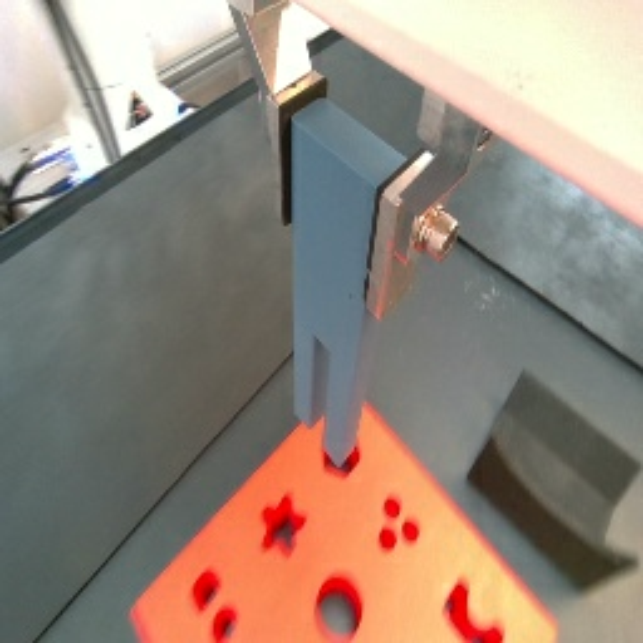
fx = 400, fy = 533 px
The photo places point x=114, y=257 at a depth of 357 mm.
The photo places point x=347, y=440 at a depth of 211 mm.
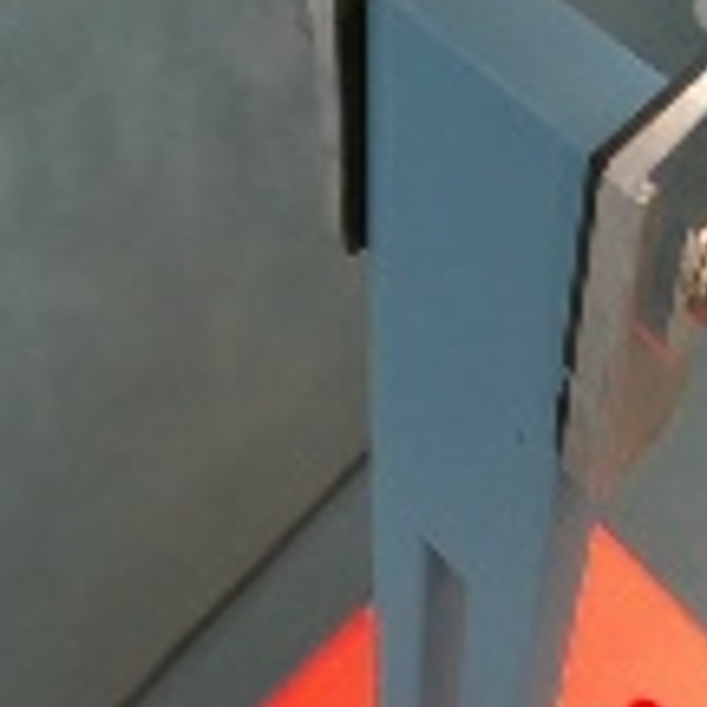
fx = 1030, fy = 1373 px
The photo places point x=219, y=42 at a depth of 468 mm.
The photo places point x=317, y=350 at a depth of 481 mm.
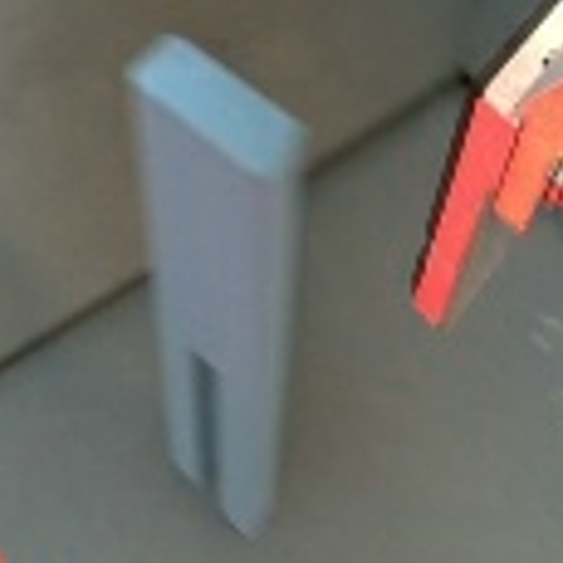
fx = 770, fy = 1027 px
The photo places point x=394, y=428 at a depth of 309 mm.
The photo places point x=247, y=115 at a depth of 174 mm.
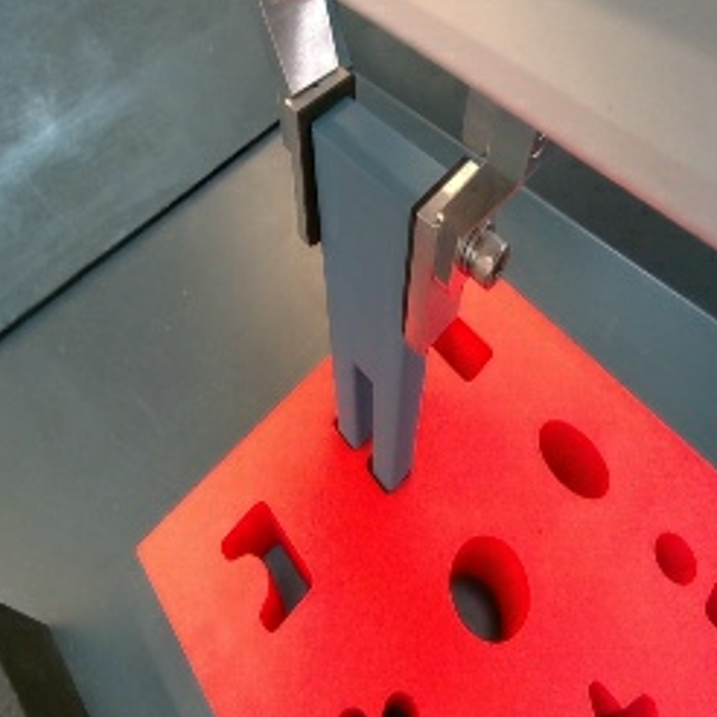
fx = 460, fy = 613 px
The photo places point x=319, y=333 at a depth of 323 mm.
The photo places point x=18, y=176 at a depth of 325 mm.
